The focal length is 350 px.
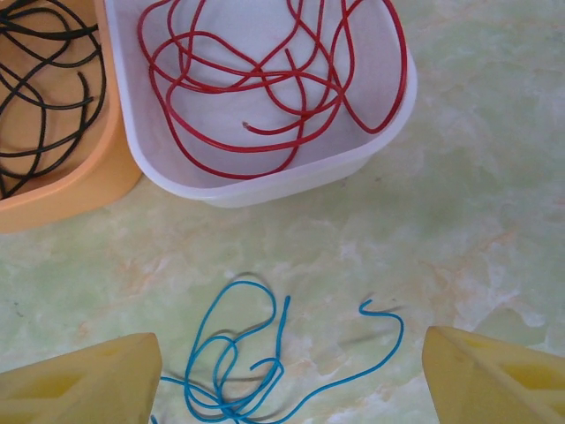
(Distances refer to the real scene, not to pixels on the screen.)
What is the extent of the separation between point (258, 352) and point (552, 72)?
28.7cm

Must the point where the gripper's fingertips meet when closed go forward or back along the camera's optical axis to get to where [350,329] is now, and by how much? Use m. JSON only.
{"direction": "forward", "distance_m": 0.124}

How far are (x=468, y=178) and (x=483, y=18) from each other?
0.135 m

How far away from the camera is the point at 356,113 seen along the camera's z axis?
24.4 cm

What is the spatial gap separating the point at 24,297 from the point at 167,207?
11.8 centimetres

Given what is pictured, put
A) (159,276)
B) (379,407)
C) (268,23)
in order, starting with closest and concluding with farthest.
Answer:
(379,407), (159,276), (268,23)

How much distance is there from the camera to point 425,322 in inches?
8.42

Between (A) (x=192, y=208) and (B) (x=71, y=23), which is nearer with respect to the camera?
(A) (x=192, y=208)

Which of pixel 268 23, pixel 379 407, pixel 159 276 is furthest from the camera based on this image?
pixel 268 23

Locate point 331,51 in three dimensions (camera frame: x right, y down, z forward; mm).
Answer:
(34, -118, 251)

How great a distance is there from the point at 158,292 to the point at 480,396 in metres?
0.208

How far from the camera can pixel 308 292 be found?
22.5 centimetres

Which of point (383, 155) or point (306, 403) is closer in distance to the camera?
point (306, 403)

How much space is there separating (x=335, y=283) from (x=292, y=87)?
14.6cm

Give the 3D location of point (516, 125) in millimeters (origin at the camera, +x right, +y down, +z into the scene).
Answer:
(164, -61, 240)

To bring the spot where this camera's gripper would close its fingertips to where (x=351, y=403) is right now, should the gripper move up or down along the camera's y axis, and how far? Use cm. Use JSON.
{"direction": "down", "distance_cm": 7.9}

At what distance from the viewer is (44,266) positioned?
0.802 ft

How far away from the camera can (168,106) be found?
0.210 meters

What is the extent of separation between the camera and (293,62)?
0.261 metres

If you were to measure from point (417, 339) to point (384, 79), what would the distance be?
0.160 meters

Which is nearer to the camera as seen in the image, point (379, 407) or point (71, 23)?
point (379, 407)

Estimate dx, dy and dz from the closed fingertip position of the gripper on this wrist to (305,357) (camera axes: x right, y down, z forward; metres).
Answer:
(0.011, 0.054, 0.122)

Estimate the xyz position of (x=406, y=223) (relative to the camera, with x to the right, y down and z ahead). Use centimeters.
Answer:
(8.2, 0.8, 23.0)

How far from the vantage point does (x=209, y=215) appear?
0.243 meters

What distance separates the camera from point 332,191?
0.240 metres

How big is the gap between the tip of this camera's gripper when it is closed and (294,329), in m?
0.132

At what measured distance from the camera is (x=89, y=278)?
23.9cm
